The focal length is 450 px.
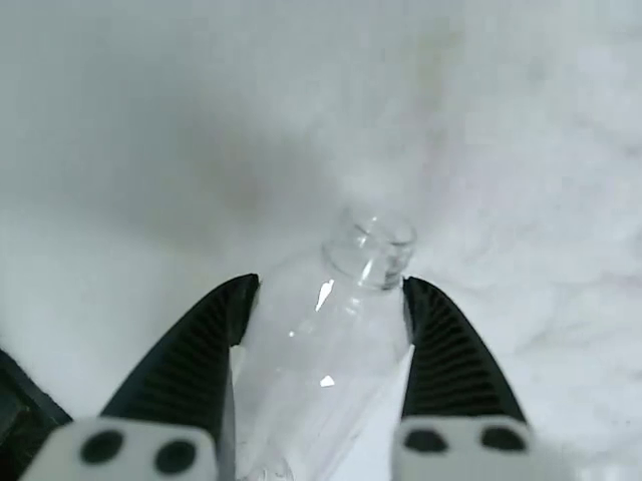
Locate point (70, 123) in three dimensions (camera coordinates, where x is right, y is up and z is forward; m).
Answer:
(-0.069, 0.031, 0.121)

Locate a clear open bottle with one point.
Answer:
(321,351)

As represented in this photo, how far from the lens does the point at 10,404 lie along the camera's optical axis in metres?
0.165

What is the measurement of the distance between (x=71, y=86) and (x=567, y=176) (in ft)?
0.446

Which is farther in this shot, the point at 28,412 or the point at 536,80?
the point at 28,412

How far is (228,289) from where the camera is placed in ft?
0.392

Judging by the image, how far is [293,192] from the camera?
0.130 metres

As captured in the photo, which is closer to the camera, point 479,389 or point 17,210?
point 479,389

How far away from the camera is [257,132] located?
122 millimetres

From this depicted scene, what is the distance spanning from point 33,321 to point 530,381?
0.574 ft

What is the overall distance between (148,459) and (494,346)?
12.2 cm

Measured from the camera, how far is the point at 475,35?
110mm

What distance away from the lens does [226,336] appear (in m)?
0.107

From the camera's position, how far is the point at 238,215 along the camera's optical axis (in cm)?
13.4

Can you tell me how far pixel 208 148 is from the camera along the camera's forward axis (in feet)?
0.407

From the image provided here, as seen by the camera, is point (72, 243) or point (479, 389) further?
point (72, 243)

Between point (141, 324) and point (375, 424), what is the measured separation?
9.5 cm

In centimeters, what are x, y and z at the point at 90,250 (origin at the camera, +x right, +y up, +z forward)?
(-7.4, -0.3, 14.0)
